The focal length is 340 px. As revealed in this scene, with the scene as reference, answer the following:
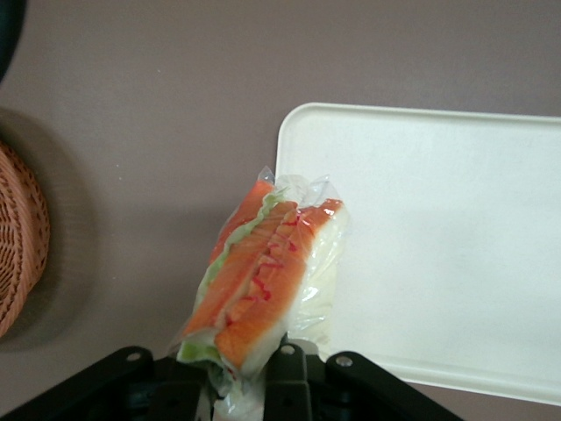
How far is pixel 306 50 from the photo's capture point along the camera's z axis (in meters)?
0.327

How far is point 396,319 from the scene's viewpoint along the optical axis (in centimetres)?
34.3

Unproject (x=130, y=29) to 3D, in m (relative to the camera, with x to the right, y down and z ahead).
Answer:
(-0.158, -0.192, 0.349)

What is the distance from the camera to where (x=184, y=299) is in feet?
1.238

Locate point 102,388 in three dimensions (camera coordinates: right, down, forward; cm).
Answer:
(-5.1, 4.9, 9.6)

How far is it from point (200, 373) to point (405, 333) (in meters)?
0.292

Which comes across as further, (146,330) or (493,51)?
(146,330)

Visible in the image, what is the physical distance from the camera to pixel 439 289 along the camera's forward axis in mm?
334

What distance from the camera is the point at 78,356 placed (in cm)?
40.5

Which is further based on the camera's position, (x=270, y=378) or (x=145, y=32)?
(x=145, y=32)

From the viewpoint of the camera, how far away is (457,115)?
1.026 ft

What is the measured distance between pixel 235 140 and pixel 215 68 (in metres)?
0.074

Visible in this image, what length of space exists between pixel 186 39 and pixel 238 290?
0.313 metres

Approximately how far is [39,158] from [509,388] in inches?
21.84

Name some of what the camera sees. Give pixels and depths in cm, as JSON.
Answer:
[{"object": "sandwich", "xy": [263, 271], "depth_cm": 12.7}]

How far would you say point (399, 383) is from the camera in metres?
0.098

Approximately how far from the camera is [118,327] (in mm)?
393
